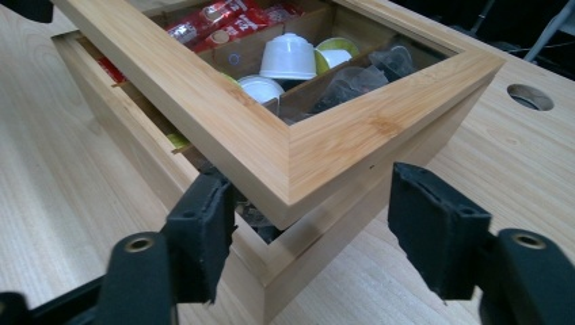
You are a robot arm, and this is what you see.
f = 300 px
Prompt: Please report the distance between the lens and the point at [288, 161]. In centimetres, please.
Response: 8.3 cm

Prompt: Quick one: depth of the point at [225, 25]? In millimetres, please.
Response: 251 mm

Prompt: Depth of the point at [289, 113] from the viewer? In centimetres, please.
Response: 19.2 cm

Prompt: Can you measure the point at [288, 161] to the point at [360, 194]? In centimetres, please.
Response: 6.2 cm

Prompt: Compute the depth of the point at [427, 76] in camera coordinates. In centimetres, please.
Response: 16.7 cm

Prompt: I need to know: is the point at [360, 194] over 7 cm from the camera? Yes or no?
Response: Yes

